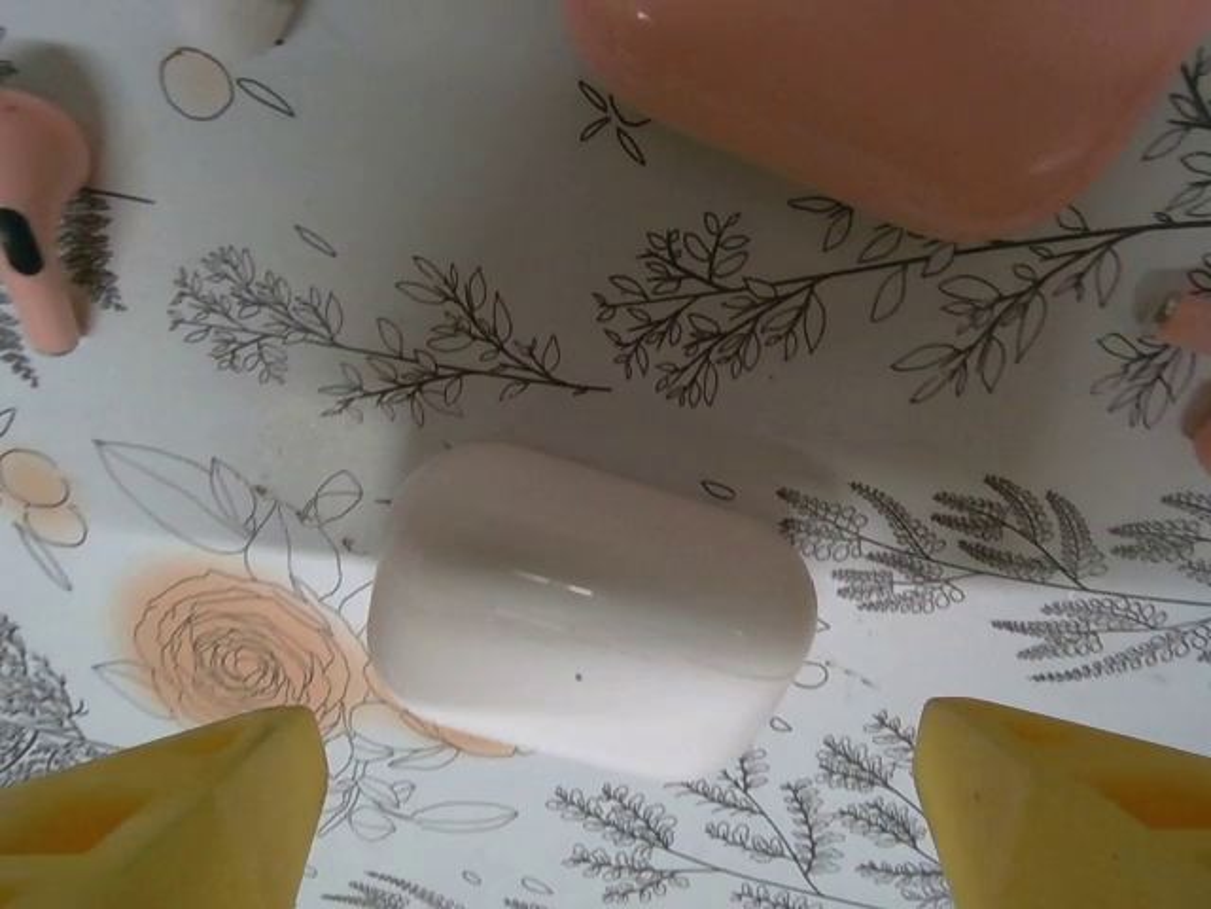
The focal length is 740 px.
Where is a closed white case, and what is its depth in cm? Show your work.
Position in the image: (591, 606)
Edge pixels: (383, 556), (793, 679)
Apparent size = √((793 - 383)² + (679 - 556)²) = 428 px
Physical size ≈ 5.7 cm
Distance from the camera = focal length × physical size / apparent size = 740 × 5.7 / 428 = 9.9 cm
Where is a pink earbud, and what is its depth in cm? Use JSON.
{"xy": [42, 209], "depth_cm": 8.4}
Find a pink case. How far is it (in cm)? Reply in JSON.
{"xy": [890, 95], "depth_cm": 6.8}
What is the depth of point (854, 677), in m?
0.121
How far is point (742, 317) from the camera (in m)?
0.096
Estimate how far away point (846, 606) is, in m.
0.115
